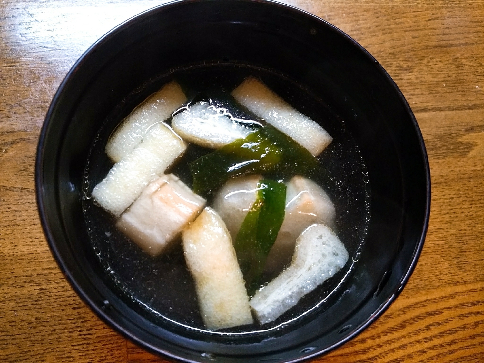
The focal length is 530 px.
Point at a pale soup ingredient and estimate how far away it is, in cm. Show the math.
Location: (216, 272)
Endpoints: (200, 214), (230, 327)
Apparent span = √((230 − 200)² + (327 − 214)²) = 117 px
Actual span ≈ 3.7 cm
Distance = focal length × actual span ÷ apparent span = 530 × 3.7 ÷ 117 = 16.8 cm
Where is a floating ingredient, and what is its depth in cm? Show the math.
Location: (251, 159)
Endpoints: (191, 172), (307, 150)
Apparent span = √((307 − 191)² + (172 − 150)²) = 118 px
Actual span ≈ 4.0 cm
Distance = focal length × actual span ÷ apparent span = 530 × 4.0 ÷ 118 = 18.0 cm
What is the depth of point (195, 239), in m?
0.166
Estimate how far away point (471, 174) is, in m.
0.179
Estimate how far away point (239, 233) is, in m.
0.169
